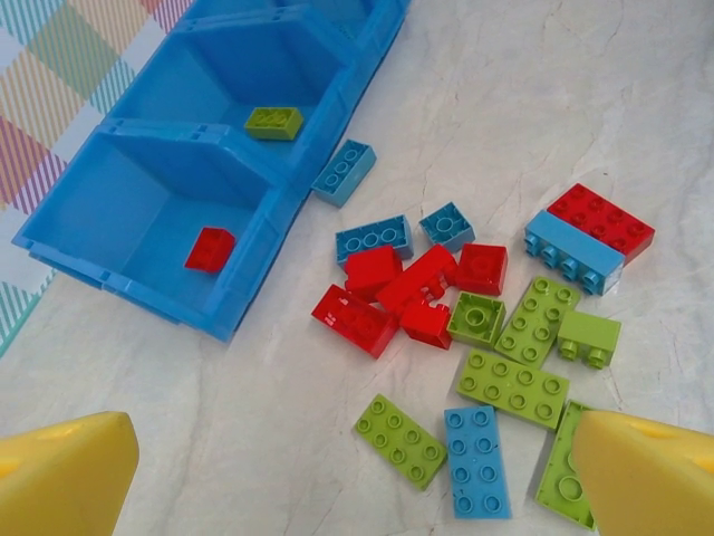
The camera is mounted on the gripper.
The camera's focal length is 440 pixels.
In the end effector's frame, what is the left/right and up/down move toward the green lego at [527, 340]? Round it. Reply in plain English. In gripper coordinates, pointing the fingers straight at the green lego at [527, 340] calls for a shift of 12 cm to the right and 10 cm down.
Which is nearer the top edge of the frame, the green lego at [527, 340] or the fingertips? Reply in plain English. The green lego at [527, 340] is nearer the top of the frame than the fingertips.
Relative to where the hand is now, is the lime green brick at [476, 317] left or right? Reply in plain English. To line up with the lime green brick at [476, 317], the gripper must shift right.
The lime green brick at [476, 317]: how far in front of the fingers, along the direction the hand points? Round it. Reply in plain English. Along where the gripper points, the separation between its tips and the lime green brick at [476, 317] is 20 cm.
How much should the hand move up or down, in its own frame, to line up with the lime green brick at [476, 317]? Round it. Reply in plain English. For the arm to point straight at the lime green brick at [476, 317], its up/down shift in gripper coordinates is 10 cm down.
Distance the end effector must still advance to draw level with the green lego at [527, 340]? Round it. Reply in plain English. In the pointing direction, the distance still to close between the jaws and the green lego at [527, 340] is 18 cm.
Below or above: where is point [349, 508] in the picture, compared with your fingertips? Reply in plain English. Point [349, 508] appears below the fingertips in the picture.
